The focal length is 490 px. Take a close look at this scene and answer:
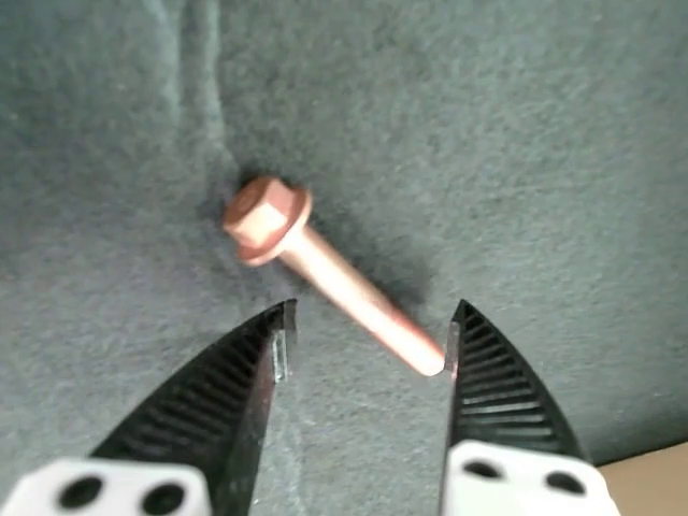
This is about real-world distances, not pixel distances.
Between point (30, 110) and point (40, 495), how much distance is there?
0.08 meters

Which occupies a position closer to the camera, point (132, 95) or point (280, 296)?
point (132, 95)

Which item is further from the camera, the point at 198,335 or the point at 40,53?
the point at 198,335

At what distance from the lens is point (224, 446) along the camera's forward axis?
0.08 metres

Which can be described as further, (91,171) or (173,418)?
(91,171)

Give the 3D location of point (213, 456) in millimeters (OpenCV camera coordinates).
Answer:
(-20, 34, 81)

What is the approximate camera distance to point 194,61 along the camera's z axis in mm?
103

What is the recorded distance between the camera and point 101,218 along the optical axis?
0.12 m

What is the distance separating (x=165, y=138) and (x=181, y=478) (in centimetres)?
7.2

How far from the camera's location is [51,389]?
149mm

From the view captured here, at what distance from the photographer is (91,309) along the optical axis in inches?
5.30

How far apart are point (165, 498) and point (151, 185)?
2.80 inches

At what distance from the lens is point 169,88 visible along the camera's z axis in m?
0.10

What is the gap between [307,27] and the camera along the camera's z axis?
0.352 feet

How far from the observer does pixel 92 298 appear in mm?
133

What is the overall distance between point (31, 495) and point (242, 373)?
0.04m

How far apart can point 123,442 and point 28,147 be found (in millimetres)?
72

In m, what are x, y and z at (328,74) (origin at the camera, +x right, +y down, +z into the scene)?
(-0.001, -0.041, 0.113)

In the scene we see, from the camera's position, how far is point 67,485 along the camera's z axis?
0.07 m

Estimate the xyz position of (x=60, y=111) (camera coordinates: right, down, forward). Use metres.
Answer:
(-0.060, -0.031, 0.108)

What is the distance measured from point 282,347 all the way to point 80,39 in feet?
0.26
